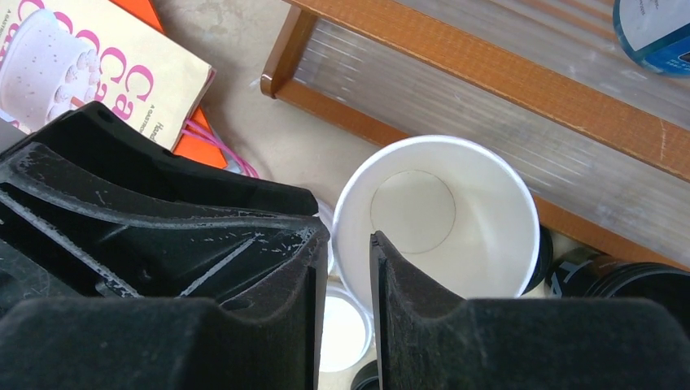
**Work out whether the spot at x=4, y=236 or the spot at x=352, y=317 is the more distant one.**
the spot at x=352, y=317

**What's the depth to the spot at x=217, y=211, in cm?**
roughly 15.0 cm

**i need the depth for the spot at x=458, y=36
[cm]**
roughly 17.3 cm

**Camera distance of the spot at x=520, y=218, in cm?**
roughly 15.6 cm

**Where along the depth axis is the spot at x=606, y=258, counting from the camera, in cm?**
roughly 27.5 cm

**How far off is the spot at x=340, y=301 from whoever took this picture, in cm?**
roughly 33.6 cm

